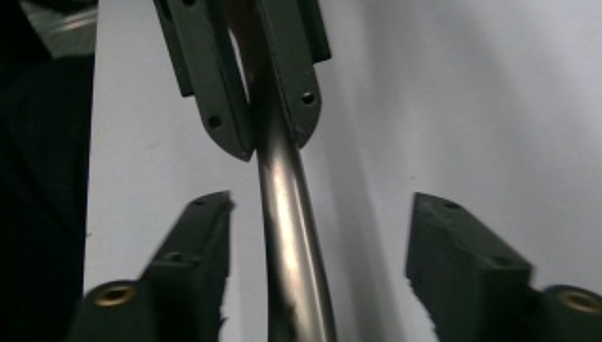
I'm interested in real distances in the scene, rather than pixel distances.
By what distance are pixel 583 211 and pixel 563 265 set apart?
0.065 feet

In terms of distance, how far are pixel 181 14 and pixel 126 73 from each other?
0.11 m

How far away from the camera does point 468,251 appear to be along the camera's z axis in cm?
6.5

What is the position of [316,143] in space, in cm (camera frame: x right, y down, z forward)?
(0.6, -1.0, 16.1)

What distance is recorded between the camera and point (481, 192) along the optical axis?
14.3cm

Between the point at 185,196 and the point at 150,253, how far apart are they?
2.5cm

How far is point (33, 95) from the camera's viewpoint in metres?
0.28

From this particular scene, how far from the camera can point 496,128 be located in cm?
15.3

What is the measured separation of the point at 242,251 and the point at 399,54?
0.10 m

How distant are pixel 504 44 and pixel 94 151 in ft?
0.57

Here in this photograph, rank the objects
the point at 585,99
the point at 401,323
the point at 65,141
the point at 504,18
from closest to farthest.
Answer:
the point at 401,323, the point at 585,99, the point at 504,18, the point at 65,141

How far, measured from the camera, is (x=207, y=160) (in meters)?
0.17

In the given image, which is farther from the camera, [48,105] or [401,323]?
[48,105]

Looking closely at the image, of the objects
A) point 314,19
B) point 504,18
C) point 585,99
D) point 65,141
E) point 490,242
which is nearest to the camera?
point 490,242

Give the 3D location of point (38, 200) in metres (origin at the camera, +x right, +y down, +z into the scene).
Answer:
(-0.160, 0.018, 0.242)

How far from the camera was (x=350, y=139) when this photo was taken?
159 mm

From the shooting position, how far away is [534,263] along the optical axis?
13.1 centimetres

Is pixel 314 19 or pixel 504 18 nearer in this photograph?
pixel 314 19

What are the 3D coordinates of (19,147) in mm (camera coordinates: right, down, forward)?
(-183, -16, 258)

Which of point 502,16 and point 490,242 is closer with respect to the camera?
point 490,242

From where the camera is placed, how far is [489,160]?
148mm

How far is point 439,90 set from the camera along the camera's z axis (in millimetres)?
163

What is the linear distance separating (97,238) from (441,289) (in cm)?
13.4
